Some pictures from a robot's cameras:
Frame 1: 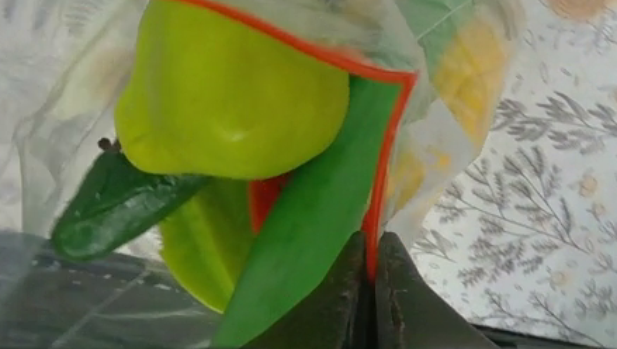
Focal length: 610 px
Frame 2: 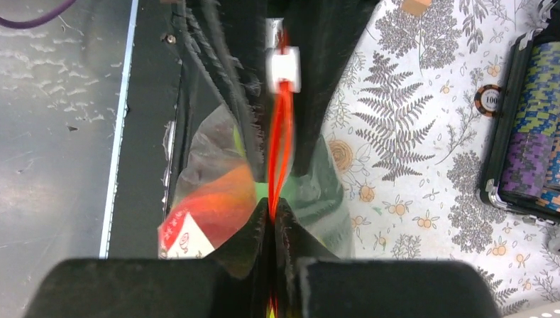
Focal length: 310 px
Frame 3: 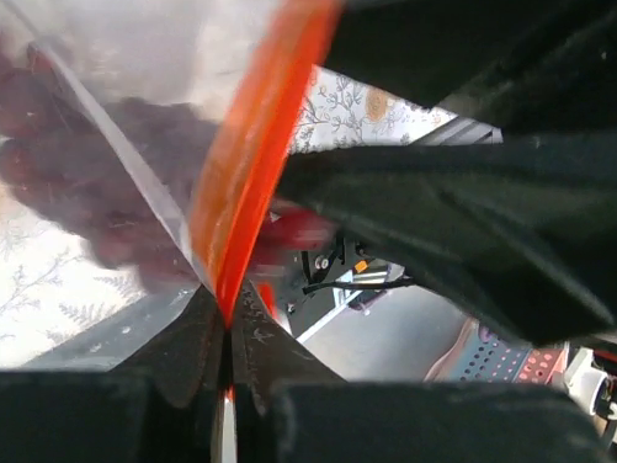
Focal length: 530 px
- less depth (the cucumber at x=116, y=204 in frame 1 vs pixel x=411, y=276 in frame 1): pixel x=411, y=276 in frame 1
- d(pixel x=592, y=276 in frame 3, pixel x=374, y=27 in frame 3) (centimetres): 7.6
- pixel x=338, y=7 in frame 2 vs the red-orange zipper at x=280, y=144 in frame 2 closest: pixel x=338, y=7 in frame 2
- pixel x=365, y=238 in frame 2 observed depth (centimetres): 35.8
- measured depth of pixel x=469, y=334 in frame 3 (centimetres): 87.5
